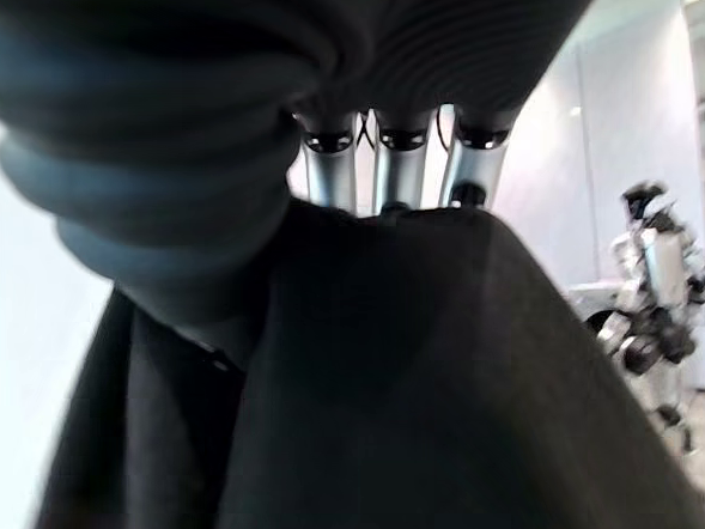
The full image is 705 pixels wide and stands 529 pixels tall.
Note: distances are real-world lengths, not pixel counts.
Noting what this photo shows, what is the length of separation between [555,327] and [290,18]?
71 millimetres

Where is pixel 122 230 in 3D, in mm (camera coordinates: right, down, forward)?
(-39, -6, 63)

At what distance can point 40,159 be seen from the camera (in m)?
0.056

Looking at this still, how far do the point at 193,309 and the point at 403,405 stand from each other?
4.7cm

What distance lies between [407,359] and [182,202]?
47mm

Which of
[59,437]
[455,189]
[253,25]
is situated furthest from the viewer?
[455,189]

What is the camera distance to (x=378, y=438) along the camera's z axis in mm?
62

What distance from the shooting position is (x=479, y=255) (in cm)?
8.2

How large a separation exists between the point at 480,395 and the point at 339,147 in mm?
91

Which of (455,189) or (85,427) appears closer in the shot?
(85,427)

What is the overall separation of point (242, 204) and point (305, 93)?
0.022 meters

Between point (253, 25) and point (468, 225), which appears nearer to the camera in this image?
point (253, 25)

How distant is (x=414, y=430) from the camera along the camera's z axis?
6.2 cm

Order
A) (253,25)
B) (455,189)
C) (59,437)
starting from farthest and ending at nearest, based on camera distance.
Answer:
(455,189) → (59,437) → (253,25)

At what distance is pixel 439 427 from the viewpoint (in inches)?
2.45

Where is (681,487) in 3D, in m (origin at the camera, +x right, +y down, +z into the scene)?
(0.057, 0.039, 0.065)

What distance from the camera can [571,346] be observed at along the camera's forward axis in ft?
0.246

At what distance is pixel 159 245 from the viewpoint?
6.7 centimetres

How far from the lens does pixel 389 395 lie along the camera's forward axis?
65mm

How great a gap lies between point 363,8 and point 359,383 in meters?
0.059

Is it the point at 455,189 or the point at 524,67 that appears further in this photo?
the point at 455,189

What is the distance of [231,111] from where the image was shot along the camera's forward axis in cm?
5.6

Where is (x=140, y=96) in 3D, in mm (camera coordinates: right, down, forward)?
(-28, -22, 50)
